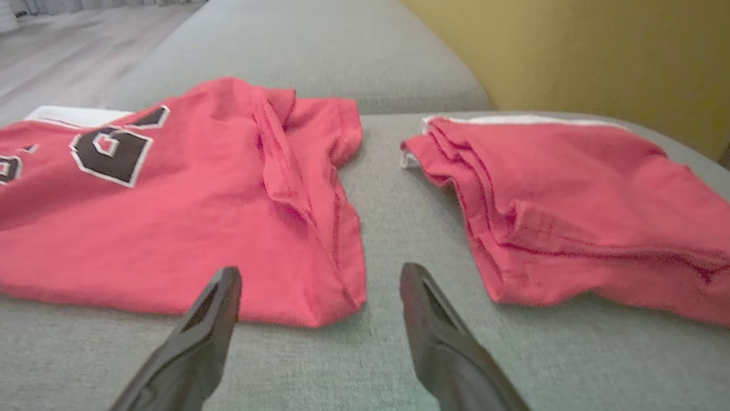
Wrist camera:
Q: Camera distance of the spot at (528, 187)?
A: 20.1 centimeters
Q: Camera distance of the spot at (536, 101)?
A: 55.0 centimeters
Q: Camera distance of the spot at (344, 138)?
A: 29.3 centimeters
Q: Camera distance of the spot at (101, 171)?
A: 23.3 centimeters
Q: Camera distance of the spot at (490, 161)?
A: 21.2 centimeters
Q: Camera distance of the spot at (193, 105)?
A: 30.4 centimeters
